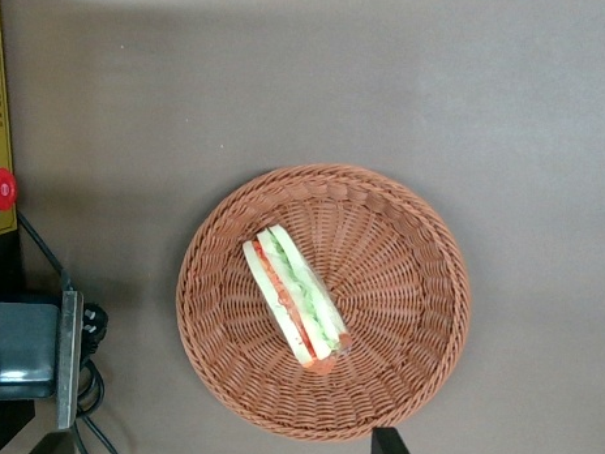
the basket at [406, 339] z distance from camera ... 0.548 metres.
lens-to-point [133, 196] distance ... 0.545 metres.
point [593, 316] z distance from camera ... 0.550 metres.
